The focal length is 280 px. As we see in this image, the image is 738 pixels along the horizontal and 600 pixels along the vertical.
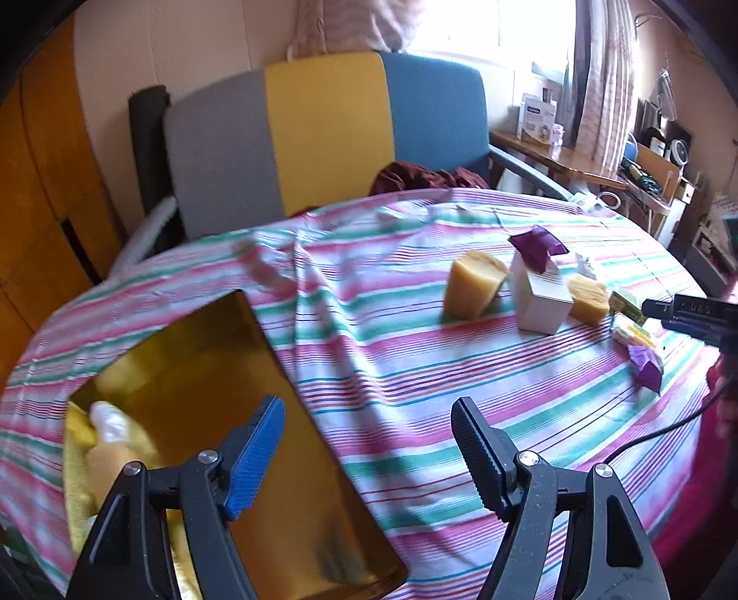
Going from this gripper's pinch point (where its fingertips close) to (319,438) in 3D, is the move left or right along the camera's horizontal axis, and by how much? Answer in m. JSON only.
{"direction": "left", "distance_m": 0.038}

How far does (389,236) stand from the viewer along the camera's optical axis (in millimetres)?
393

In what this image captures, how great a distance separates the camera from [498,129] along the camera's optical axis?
102.9cm

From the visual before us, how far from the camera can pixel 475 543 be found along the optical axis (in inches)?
5.63

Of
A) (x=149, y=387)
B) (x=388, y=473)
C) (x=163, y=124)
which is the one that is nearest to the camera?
(x=388, y=473)

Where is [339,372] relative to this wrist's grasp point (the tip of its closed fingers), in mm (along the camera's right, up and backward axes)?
(-24, -10, -122)

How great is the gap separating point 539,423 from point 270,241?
1.333 ft

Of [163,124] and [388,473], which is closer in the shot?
[388,473]

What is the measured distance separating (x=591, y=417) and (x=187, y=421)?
39.0 cm

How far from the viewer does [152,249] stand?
61.8 cm

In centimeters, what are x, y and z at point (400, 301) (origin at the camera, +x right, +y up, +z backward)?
(3.7, 2.3, -30.8)

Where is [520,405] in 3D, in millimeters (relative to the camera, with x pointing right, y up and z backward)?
(136, -74, -218)

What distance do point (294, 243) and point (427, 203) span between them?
0.235 m

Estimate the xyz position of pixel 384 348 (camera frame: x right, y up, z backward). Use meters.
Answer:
(0.017, -0.024, -0.268)

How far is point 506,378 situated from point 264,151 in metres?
0.882

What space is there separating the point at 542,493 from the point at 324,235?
1.332ft

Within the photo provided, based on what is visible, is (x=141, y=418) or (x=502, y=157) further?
(x=502, y=157)

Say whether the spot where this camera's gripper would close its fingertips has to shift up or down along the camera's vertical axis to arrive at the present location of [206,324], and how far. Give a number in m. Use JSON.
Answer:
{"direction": "up", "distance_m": 0.033}

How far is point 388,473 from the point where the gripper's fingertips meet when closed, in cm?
9.8

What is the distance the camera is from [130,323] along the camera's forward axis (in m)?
0.319

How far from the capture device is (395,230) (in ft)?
1.301

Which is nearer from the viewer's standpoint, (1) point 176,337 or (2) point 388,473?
(2) point 388,473

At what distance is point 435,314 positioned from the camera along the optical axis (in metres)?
0.295

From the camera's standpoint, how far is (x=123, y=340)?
29.8 centimetres

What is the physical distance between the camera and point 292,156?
2.463 ft

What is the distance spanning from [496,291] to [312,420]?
21.7cm

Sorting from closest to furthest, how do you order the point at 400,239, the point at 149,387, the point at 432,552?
the point at 432,552 < the point at 149,387 < the point at 400,239
